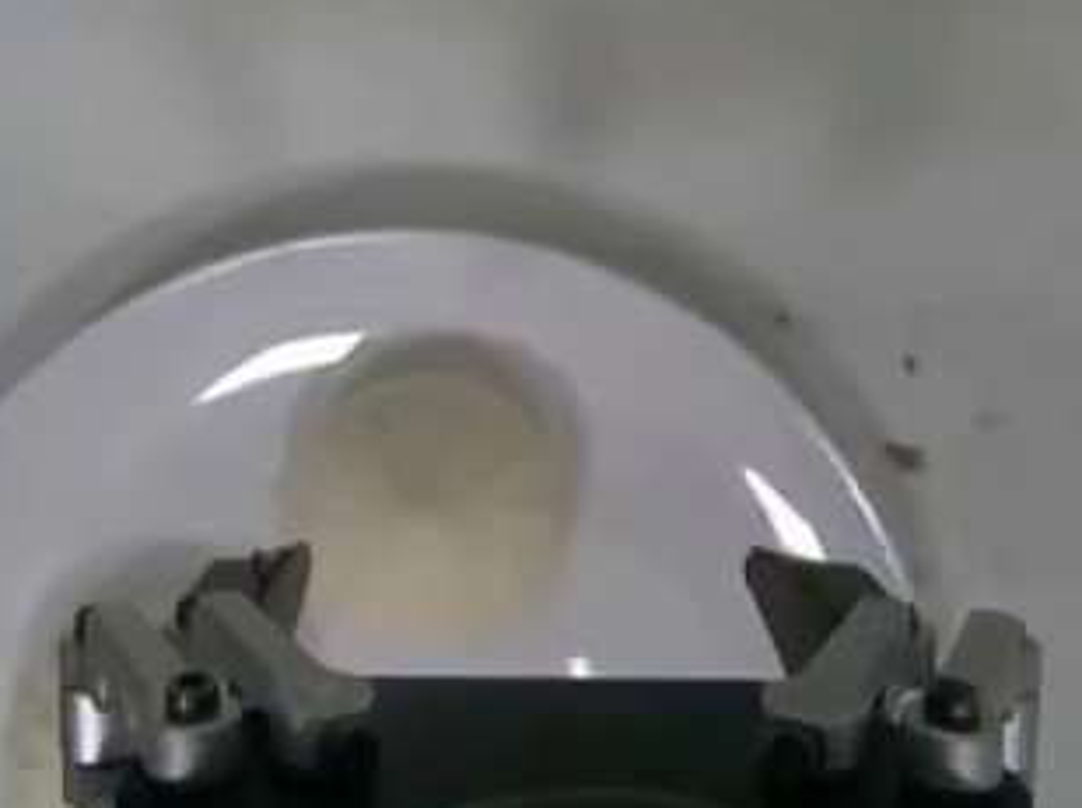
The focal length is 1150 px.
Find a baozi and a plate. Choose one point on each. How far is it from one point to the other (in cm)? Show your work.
Baozi: at (432, 463), depth ≈ 34.5 cm
Plate: at (15, 561), depth ≈ 32.5 cm
Difference in the image plane ≈ 12.1 cm
Depth difference = 34.5 − 32.5 = 2.0 cm
Distance = √(difference in the image plane² + depth difference²) = √(12.1² + 2.0²) = 12.3 cm
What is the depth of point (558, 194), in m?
0.362
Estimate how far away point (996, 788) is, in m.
0.150
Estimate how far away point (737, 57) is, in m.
0.371
